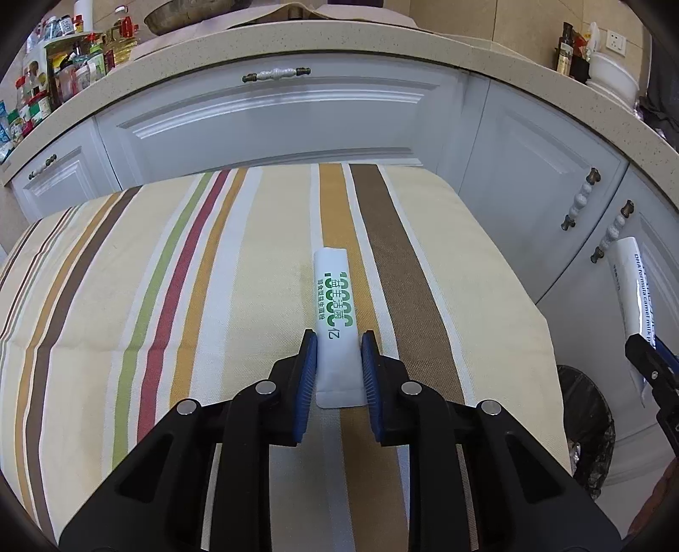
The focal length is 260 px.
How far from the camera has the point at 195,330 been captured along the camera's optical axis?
130 mm

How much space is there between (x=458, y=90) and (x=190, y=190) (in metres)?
0.57

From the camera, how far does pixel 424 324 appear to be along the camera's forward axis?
13.8 cm

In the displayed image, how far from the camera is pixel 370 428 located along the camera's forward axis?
0.10 meters

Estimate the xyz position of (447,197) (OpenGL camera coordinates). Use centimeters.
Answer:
(10.1, 7.3, -22.6)

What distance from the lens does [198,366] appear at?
0.12m

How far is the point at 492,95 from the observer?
0.38 m

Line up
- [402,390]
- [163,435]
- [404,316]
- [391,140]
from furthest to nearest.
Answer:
[391,140] > [404,316] > [402,390] > [163,435]

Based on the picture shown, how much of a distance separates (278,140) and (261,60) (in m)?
0.17

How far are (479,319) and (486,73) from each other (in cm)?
51.8

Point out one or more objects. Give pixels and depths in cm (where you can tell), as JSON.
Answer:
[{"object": "bin", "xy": [588, 421]}, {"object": "striped tablecloth", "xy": [190, 297], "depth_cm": 14.4}, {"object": "speckled counter", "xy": [340, 43]}]

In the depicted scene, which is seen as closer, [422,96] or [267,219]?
[267,219]

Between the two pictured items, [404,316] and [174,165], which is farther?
[174,165]

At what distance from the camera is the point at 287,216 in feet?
0.65

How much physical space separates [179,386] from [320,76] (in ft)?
1.64

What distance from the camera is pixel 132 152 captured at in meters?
0.36

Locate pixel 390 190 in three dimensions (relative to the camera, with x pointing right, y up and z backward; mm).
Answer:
(46, 77, -227)

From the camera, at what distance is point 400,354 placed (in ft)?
0.41
